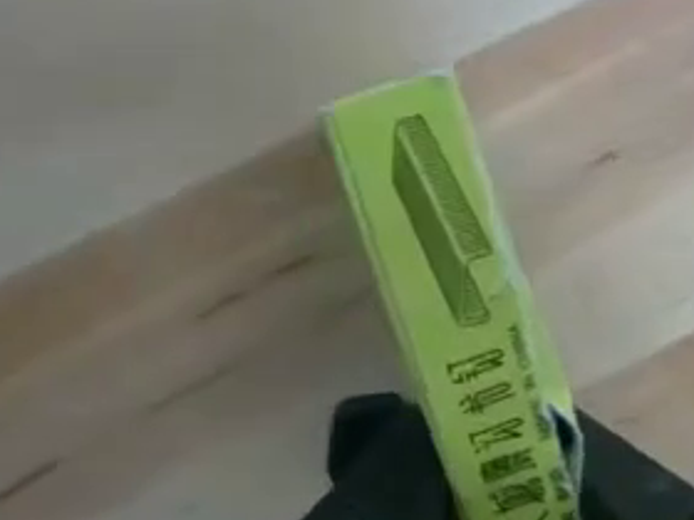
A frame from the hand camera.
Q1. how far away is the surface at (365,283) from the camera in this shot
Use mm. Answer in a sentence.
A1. Its depth is about 104 millimetres.

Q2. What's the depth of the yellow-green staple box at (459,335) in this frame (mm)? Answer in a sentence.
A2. Its depth is about 76 millimetres.

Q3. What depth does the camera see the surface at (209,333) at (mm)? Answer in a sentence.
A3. It's roughly 104 millimetres from the lens.

